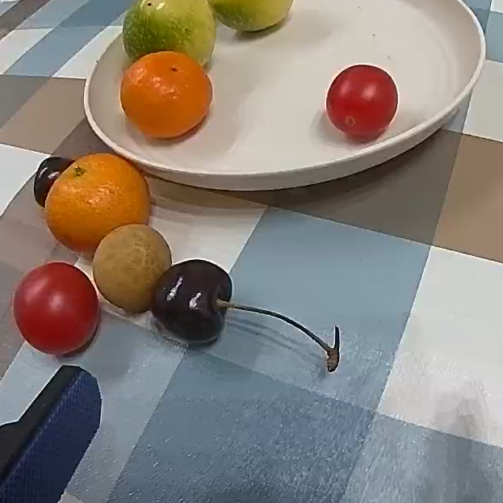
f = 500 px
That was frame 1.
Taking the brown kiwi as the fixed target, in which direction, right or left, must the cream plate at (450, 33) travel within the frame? left
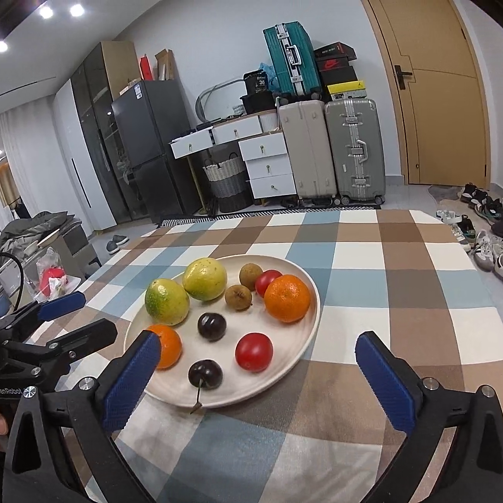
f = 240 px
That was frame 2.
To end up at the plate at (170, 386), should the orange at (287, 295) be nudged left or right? left
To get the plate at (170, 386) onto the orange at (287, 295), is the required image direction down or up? up
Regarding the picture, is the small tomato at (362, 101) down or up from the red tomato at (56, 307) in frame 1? up
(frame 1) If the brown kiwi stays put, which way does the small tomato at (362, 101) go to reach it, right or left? left
